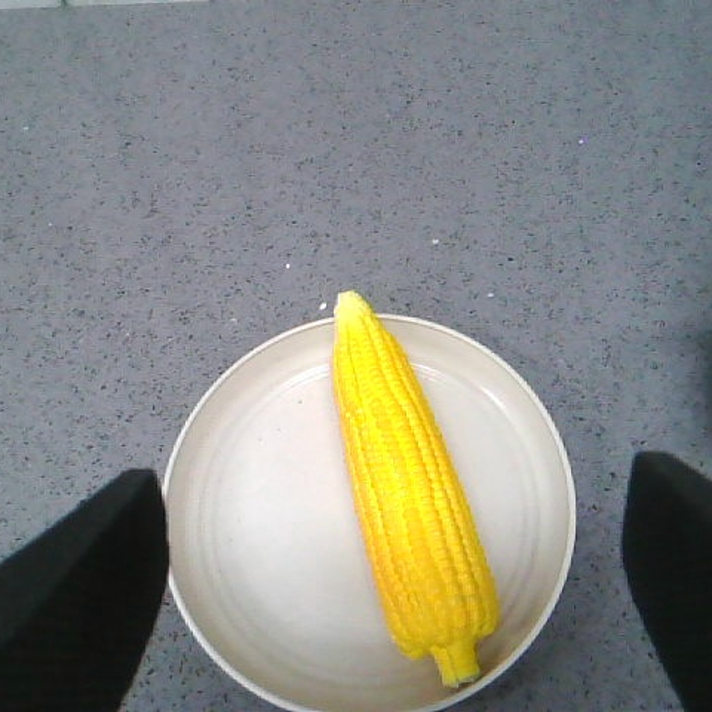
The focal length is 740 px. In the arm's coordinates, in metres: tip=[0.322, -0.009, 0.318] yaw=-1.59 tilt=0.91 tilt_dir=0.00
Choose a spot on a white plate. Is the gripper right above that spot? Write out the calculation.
White plate: at (270, 574)
Going straight down, the gripper lands at: (396, 664)
Gap right in the picture ~ -0.059 m
Gap up in the picture ~ 0.040 m
Picture right, in the arm's axes = (cos(yaw), sin(yaw)) = (cos(-1.59), sin(-1.59)) = (-0.019, -1.000)
Picture up, in the arm's axes = (-sin(yaw), cos(yaw)) = (1.000, -0.019)
Move = gap right * picture right + gap up * picture up = -0.059 * (-0.019, -1.000) + 0.040 * (1.000, -0.019) = (0.041, 0.058) m
Target = tip + move = (0.322, -0.009) + (0.041, 0.058) = (0.363, 0.049) m
Distance to move = sqrt(0.041**2 + 0.058**2) = 0.071 m
Lined up (within 0.02 m)? 0.071 >= 0.02, so no
